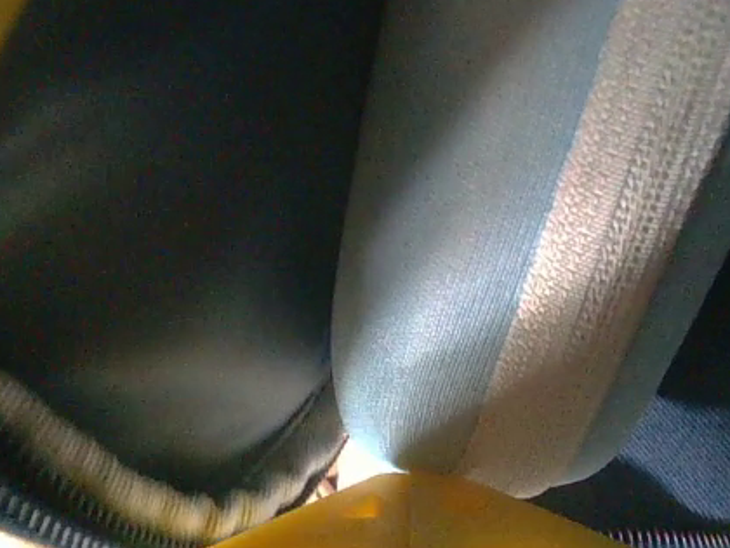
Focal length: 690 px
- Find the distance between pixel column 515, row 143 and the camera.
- around 7.5 centimetres
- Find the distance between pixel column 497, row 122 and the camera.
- around 7.4 centimetres
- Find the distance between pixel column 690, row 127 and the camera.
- around 6.9 centimetres
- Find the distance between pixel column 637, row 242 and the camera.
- around 7.5 centimetres
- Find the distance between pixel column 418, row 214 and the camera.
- around 8.3 centimetres
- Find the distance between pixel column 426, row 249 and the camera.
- around 8.4 centimetres
